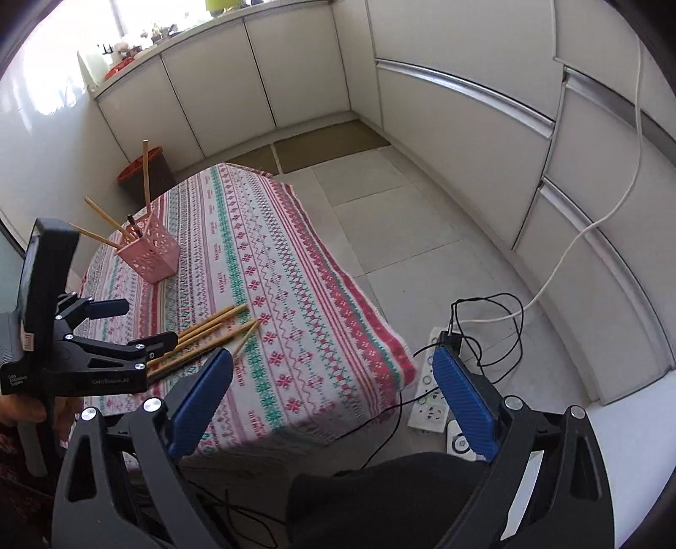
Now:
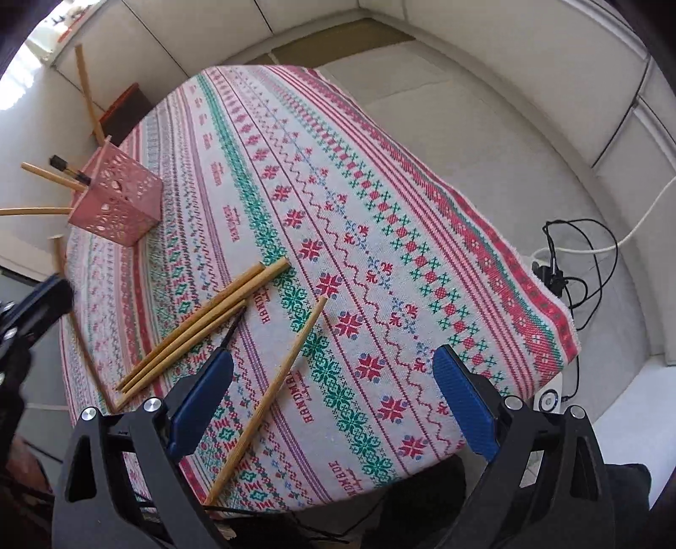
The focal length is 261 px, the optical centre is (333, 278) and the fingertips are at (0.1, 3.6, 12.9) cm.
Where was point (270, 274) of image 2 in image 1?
[236, 311]
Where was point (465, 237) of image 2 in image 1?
[337, 299]
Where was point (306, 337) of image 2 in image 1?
[247, 341]
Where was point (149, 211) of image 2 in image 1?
[171, 265]
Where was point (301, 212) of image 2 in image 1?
[258, 282]
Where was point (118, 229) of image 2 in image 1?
[148, 270]
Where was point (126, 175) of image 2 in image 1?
[159, 236]
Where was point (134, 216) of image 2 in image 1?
[161, 265]
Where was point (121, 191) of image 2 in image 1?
[156, 246]
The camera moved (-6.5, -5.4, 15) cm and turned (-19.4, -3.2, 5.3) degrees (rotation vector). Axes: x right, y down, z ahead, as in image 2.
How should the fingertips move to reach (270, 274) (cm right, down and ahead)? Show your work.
Match in image 1: (236, 311)
Lens distortion: too large to triangulate
Estimated depth ~ 17.1 cm
Right of the camera = (x - centre x) * depth / focal length = (270 - 333) * 17.1 / 261 = -4.1 cm
Down from the camera = (y - centre y) * depth / focal length = (274 - 278) * 17.1 / 261 = -0.3 cm
From the fingertips = (right, down, depth) - fingertips = (-4.1, -0.3, 17.1) - (0.1, 3.6, 12.9) = (-4.2, -3.9, 4.2) cm
If I closed now, would that point be between the fingertips? no
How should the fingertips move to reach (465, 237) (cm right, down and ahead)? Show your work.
Match in image 1: (337, 299)
Lens distortion: too large to triangulate
Estimated depth ~ 15.0 cm
Right of the camera ~ 8.4 cm
Down from the camera ~ -2.6 cm
From the fingertips = (right, down, depth) - fingertips = (8.4, -2.6, 15.0) - (0.1, 3.6, 12.9) = (8.3, -6.2, 2.1) cm
If I closed now, would that point be between the fingertips? no
